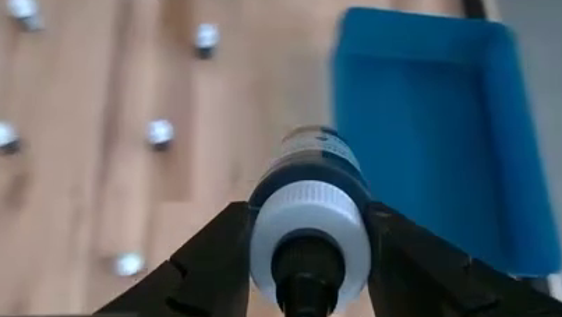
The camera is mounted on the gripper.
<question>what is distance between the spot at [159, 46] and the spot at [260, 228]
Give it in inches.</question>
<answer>about 16.1 in</answer>
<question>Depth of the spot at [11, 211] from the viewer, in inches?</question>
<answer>about 15.1 in</answer>
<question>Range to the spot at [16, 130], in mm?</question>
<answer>about 408 mm</answer>
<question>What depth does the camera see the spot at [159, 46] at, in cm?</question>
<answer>about 46.3 cm</answer>
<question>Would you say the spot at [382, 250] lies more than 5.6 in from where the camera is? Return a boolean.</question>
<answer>false</answer>
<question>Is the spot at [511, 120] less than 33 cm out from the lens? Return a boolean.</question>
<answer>false</answer>
